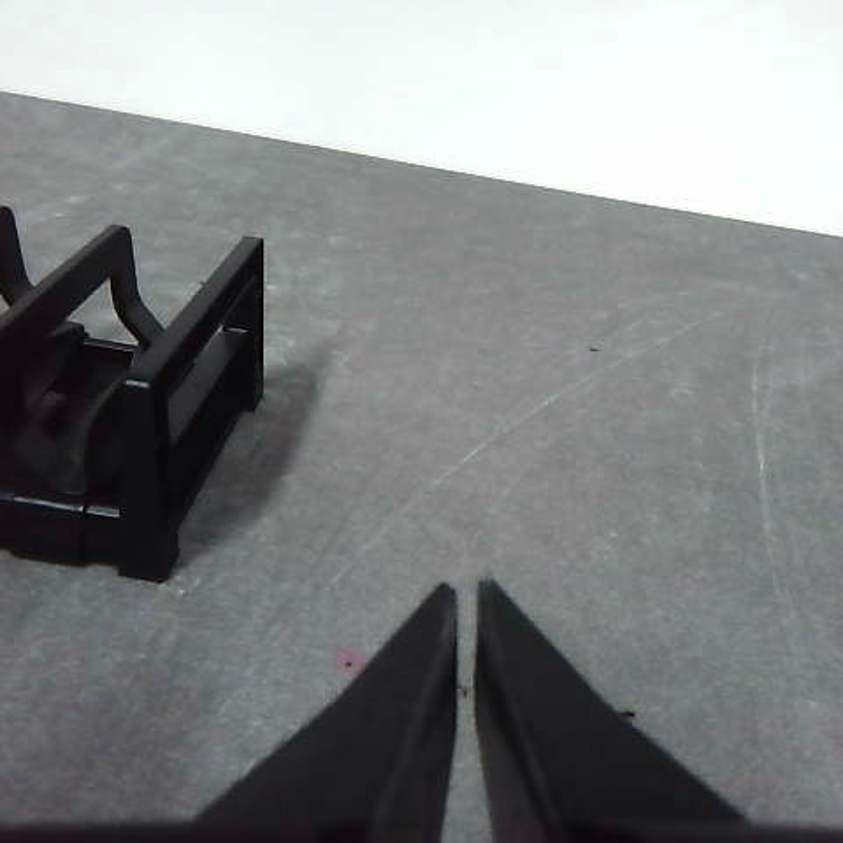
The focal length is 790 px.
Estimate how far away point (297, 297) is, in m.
0.456
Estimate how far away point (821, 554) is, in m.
0.335
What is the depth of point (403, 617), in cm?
27.2
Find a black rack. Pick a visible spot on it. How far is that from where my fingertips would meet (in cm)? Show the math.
Where the fingertips would meet: at (469, 609), depth ≈ 12.3 cm
Black rack: at (46, 439), depth ≈ 26.0 cm
Ahead = object depth − fingertip depth = 26.0 − 12.3 = 13.7 cm
Right of the fingertips ≈ -13.7 cm
Down from the fingertips ≈ -2.3 cm
Distance = √(ahead² + right² + down²) = √(13.7² + (-13.7)² + (-2.3)²) = 19.5 cm
